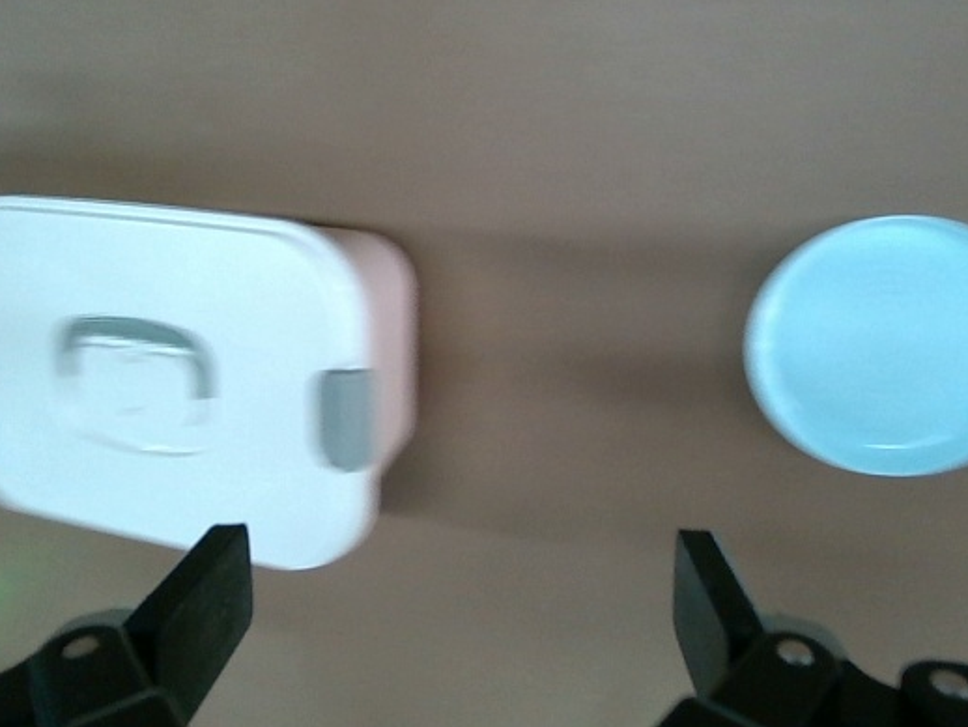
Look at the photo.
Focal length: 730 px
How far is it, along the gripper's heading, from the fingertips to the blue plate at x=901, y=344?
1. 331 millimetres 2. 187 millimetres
1. 331 millimetres
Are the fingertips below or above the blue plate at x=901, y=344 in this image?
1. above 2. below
2. below
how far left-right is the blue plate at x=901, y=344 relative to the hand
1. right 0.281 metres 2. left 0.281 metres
1. right 0.281 metres
